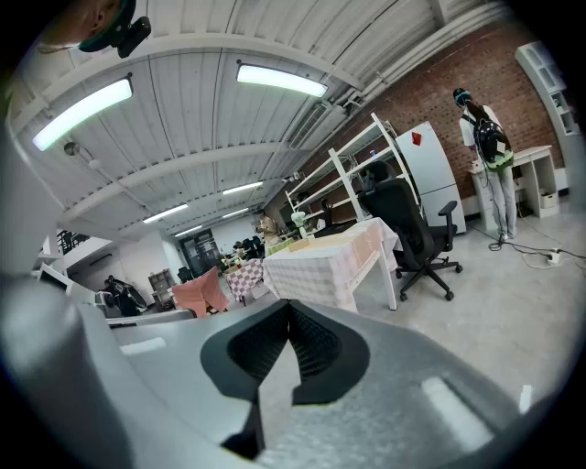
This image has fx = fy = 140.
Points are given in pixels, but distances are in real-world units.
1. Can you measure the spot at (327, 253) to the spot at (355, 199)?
approximately 206 centimeters
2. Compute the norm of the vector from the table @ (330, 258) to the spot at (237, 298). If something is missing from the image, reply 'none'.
approximately 188 centimeters
